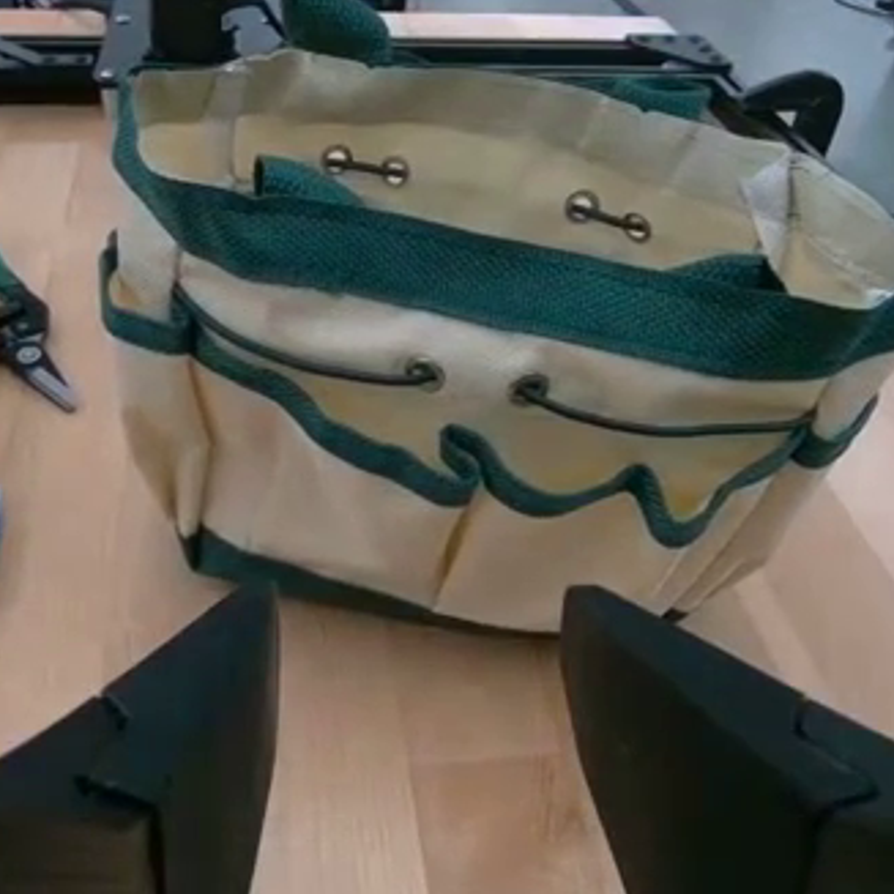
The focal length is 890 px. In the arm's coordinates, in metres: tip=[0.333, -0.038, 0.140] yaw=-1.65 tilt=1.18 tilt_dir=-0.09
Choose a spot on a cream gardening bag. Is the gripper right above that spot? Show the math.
Cream gardening bag: at (512, 315)
Where the gripper would land: below the picture
Error right in the picture ~ 0.025 m
Error up in the picture ~ 0.098 m
Picture right, in the arm's axes = (cos(yaw), sin(yaw)) = (cos(-1.65), sin(-1.65)) = (-0.079, -0.997)
Picture up, in the arm's axes = (-sin(yaw), cos(yaw)) = (0.997, -0.079)
Move = error right * picture right + error up * picture up = 0.025 * (-0.079, -0.997) + 0.098 * (0.997, -0.079) = (0.096, -0.033) m
Target = tip + move = (0.333, -0.038) + (0.096, -0.033) = (0.429, -0.071) m
Length of the move = sqrt(0.096**2 + (-0.033)**2) = 0.102 m
Lined up (within 0.02 m)? 0.102 >= 0.02, so no
